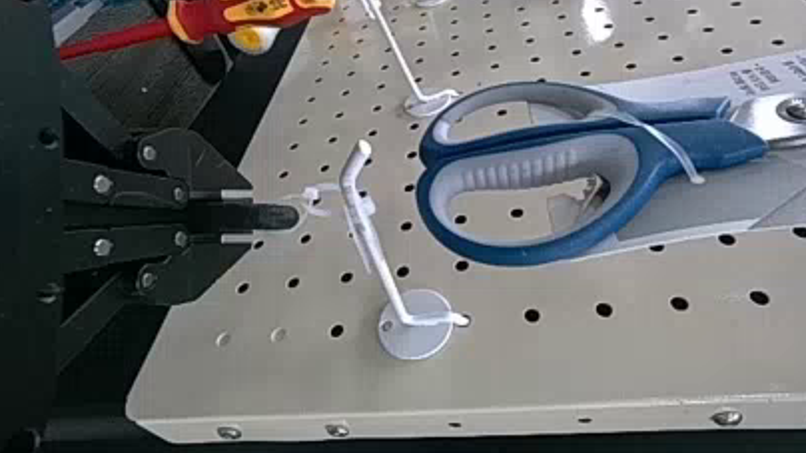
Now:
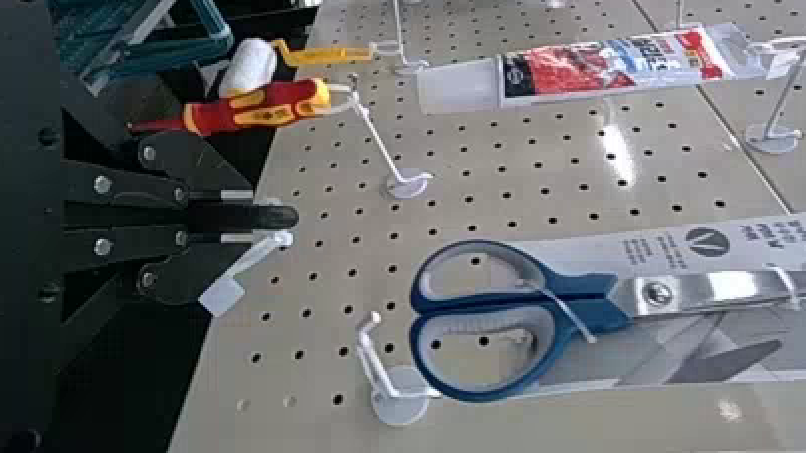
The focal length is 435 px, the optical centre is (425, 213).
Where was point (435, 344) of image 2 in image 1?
[462, 267]
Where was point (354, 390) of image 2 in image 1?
[357, 320]
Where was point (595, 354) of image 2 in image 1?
[707, 196]
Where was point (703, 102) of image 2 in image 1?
out of view
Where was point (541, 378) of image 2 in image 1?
[621, 229]
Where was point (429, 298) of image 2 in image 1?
[446, 143]
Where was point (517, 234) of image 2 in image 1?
hidden
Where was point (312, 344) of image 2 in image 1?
[310, 271]
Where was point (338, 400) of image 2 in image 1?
[336, 331]
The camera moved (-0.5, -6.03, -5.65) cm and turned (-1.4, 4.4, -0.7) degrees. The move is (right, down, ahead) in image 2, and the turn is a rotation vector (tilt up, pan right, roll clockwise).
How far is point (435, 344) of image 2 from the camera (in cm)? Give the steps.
Match in image 1: (462, 267)
Lens distortion: small
With the camera's turn undone = (462, 267) rotated by (1.4, -4.4, 0.7) degrees = (428, 256)
Shift in y = 256 - 344 = -88 px
Pixels from centre = 256 - 213 = 43 px
Depth = (focal length × move down - pixels from centre × move ahead) / shift = (435 × (-6.03) - 43 × (-5.65)) / (-88) = (-2623.05 - (-242.95)) / (-88) = -2380.1 / (-88) = 27.0 cm
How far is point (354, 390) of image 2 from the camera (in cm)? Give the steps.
Match in image 1: (357, 320)
Lens distortion: small
With the camera's turn undone = (357, 320) rotated by (1.4, -4.4, 0.7) degrees = (322, 309)
Shift in y = 309 - 390 = -81 px
Pixels from centre = 309 - 213 = 96 px
Depth = (focal length × move down - pixels from centre × move ahead) / shift = (435 × (-6.03) - 96 × (-5.65)) / (-81) = (-2623.05 - (-542.4)) / (-81) = -2080.65 / (-81) = 25.7 cm
